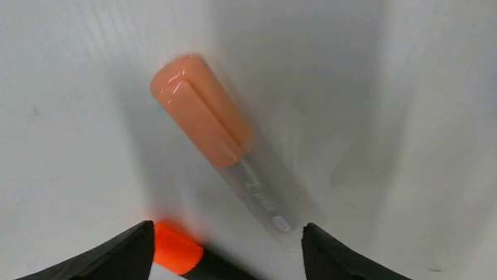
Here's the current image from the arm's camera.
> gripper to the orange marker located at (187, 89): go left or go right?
left
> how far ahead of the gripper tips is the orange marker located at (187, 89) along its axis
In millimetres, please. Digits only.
19
